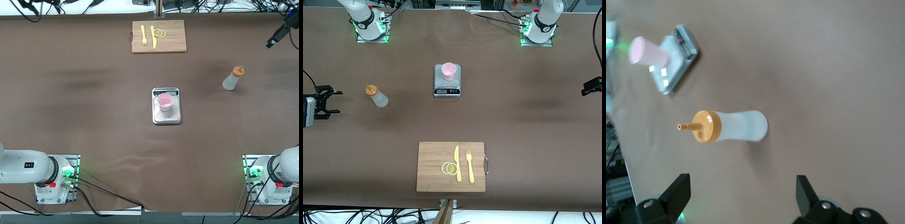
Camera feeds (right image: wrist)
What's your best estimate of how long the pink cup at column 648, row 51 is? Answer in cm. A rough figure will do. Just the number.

11

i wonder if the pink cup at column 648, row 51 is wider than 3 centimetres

Yep

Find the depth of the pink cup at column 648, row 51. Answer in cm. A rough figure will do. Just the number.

51

